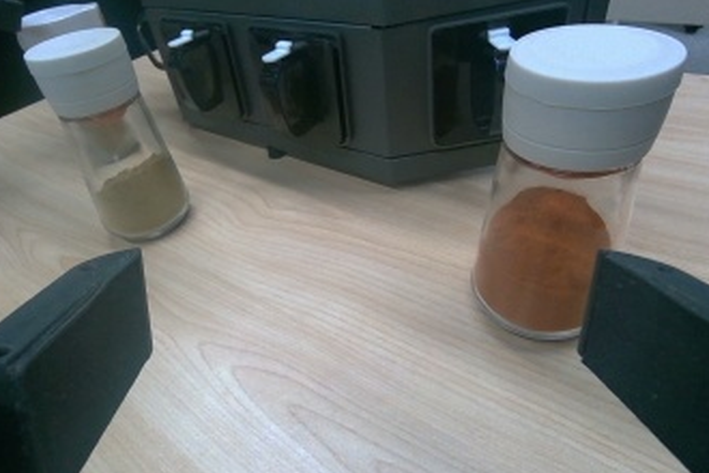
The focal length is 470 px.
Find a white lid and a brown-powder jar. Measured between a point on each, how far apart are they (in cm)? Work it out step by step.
White lid: at (80, 65), depth ≈ 27.8 cm
Brown-powder jar: at (591, 74), depth ≈ 16.7 cm
Offset in the image plane ≈ 24.5 cm
Depth offset = 27.8 - 16.7 = 11.1 cm
Total distance = √(offset in the image plane² + depth offset²) = √(24.5² + 11.1²) = 26.9 cm
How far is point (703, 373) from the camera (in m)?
0.07
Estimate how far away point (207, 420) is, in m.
0.25
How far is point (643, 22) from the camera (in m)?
1.51
